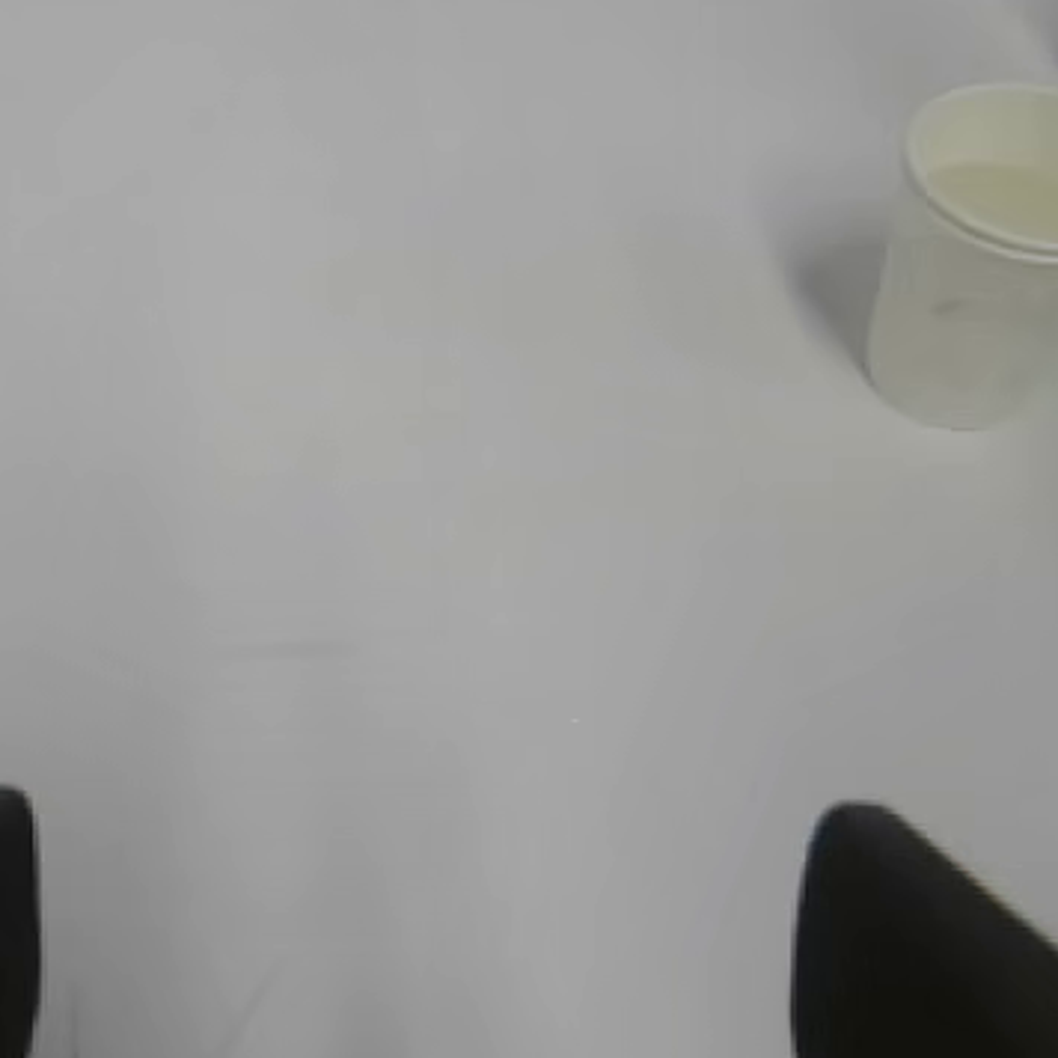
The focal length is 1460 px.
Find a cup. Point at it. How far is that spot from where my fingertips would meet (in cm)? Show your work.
Where the fingertips would meet: at (431, 865), depth ≈ 12.0 cm
Cup: at (1000, 248), depth ≈ 39.6 cm
Ahead = object depth - fingertip depth = 39.6 - 12.0 = 27.6 cm
Right of the fingertips ≈ 15.8 cm
Down from the fingertips ≈ -9.4 cm
Total distance = √(ahead² + right² + down²) = √(27.6² + 15.8² + (-9.4)²) = 33.2 cm
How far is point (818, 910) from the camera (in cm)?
11.4
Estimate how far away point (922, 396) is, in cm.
45.2
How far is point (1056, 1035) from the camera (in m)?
0.084
